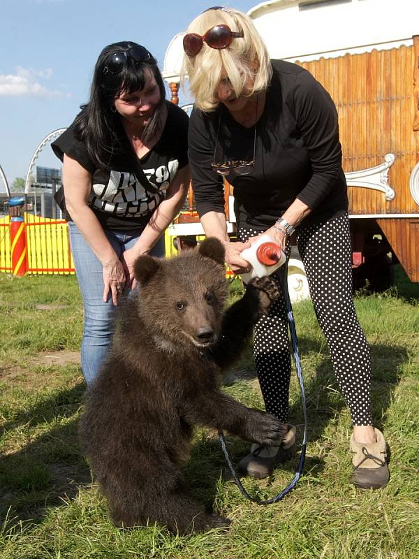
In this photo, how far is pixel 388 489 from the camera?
3.28 metres

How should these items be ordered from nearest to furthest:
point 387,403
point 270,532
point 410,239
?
point 270,532 < point 387,403 < point 410,239

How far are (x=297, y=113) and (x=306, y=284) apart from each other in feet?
20.9

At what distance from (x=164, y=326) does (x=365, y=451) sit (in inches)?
56.5

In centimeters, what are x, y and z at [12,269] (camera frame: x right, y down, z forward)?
(-556, -29, 1652)

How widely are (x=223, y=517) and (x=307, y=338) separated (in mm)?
3606

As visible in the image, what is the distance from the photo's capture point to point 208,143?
3.48m

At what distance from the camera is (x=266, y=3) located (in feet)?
31.1

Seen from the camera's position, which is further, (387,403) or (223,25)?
(387,403)

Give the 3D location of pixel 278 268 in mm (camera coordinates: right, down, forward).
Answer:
(415, -65, 3525)

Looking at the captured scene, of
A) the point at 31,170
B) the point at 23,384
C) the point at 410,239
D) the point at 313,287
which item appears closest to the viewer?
the point at 313,287

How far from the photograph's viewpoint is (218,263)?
347 centimetres

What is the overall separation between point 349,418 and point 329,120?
87.1 inches

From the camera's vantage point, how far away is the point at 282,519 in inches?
120

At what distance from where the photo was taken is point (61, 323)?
8.16m

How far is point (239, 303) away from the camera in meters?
3.51

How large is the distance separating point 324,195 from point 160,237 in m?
1.27

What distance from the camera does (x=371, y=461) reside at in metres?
3.44

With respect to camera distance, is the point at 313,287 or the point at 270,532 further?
the point at 313,287

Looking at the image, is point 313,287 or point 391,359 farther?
point 391,359

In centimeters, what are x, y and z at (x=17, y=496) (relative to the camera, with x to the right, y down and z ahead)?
(-115, 130, 350)

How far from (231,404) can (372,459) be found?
1020mm

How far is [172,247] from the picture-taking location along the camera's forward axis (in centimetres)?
1355
